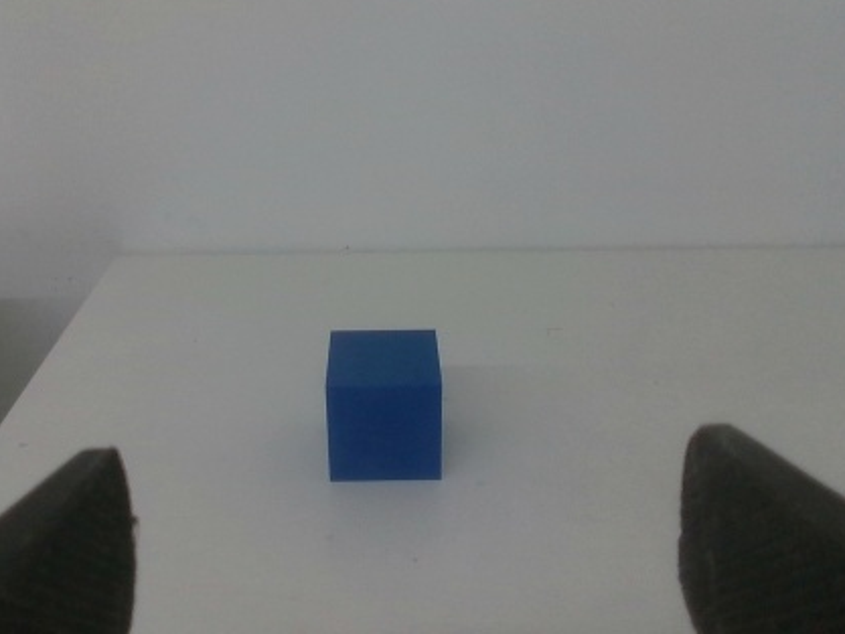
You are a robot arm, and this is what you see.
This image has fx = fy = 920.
For a two-finger grasp, how wide is the blue cube (centimetres)? Round it. Tell me briefly.
To grasp the blue cube, the gripper must open about 5 centimeters.
How far off is the blue cube from whoever took this picture (centimetres)? Round it. Tell me briefly.
In this image, the depth of the blue cube is roughly 42 centimeters.
